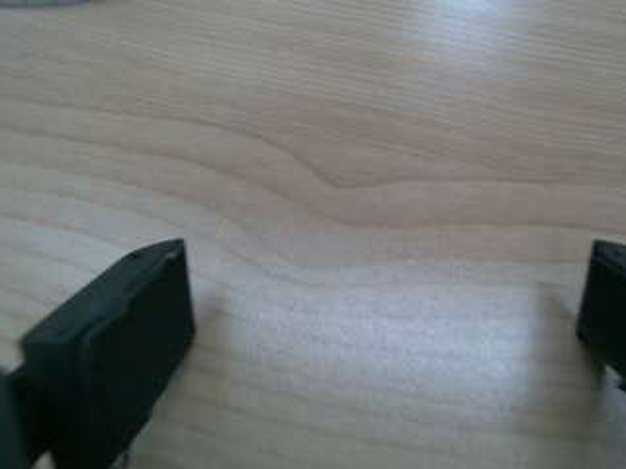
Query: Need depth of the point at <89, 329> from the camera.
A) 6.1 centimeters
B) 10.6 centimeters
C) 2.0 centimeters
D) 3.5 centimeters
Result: A) 6.1 centimeters
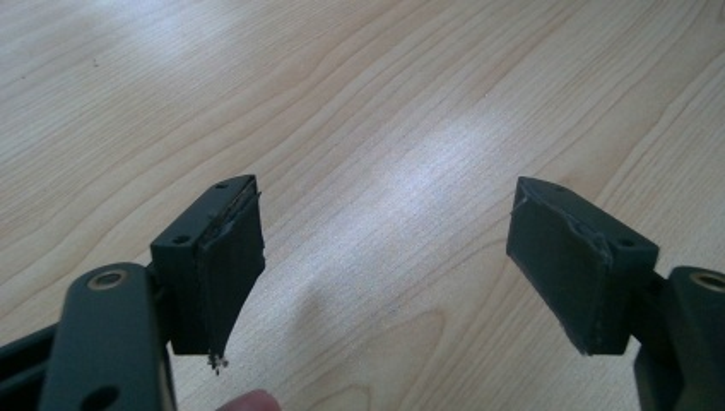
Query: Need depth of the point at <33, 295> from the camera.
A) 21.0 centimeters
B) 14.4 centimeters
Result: B) 14.4 centimeters
